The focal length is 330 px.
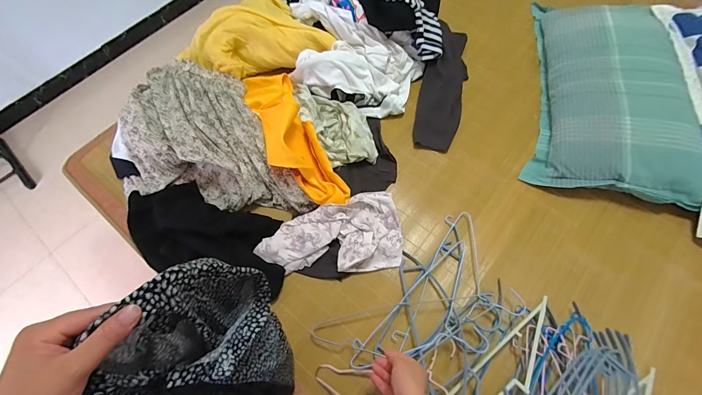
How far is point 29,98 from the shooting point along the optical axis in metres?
1.532

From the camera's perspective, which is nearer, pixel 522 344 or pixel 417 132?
pixel 522 344

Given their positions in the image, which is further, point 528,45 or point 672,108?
point 528,45

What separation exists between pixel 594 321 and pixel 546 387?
19.6 centimetres

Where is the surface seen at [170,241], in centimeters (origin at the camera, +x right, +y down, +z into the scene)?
(-41.7, 10.3, 76.4)

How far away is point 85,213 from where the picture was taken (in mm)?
1413

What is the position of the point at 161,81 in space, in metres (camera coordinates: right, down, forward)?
(-0.507, -0.310, 0.880)

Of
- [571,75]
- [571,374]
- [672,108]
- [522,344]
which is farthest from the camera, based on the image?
[571,75]

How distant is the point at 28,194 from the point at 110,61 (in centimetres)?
75.2

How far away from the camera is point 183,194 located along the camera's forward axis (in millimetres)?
804

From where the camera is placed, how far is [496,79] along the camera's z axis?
1004 mm

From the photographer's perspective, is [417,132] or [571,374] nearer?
[571,374]

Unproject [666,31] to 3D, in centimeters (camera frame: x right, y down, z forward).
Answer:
(86.5, -45.6, 90.4)

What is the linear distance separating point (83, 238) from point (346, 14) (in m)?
1.400

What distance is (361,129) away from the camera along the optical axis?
2.889 ft

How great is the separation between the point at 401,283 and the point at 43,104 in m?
1.877

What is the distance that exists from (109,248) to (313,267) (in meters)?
1.235

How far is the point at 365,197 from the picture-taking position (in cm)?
82.0

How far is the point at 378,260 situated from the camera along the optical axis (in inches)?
30.59

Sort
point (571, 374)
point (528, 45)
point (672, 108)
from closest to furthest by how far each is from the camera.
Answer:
point (571, 374)
point (672, 108)
point (528, 45)

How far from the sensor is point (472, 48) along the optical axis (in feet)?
3.465

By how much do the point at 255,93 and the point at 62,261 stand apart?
3.817 feet

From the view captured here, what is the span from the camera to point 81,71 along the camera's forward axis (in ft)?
5.286
